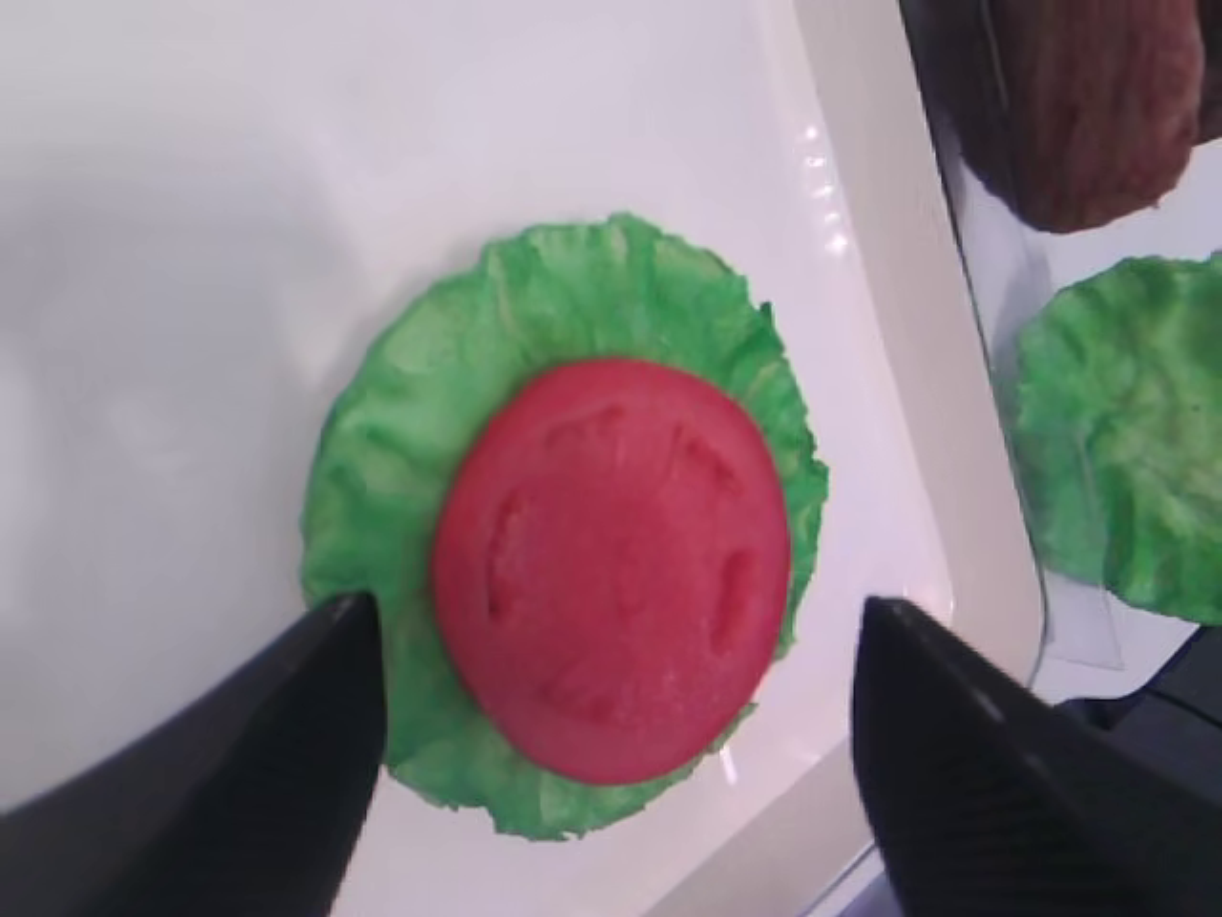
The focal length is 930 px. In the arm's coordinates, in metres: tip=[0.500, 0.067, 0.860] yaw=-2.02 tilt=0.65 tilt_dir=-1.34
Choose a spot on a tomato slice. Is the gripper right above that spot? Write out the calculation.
Tomato slice: pixel (613, 543)
Spot straight below the gripper: (479, 582)
Gap right in the image ≈ 0.023 m
Gap up in the image ≈ 0.005 m
Image right, in the arm's axes = (cos(yaw), sin(yaw)) = (cos(-2.02), sin(-2.02)) = (-0.434, -0.901)
Image up, in the arm's axes = (-sin(yaw), cos(yaw)) = (0.901, -0.434)
Move = gap right × image right + gap up × image up = 0.023 × (-0.434, -0.901) + 0.005 × (0.901, -0.434) = (-0.005, -0.023) m
Goal = tip + move = (0.500, 0.067) + (-0.005, -0.023) = (0.495, 0.044) m
Length of the move = √((-0.005)² + (-0.023)²) = 0.024 m
Lined up (within 0.02 m)? 0.024 ≥ 0.02, so no
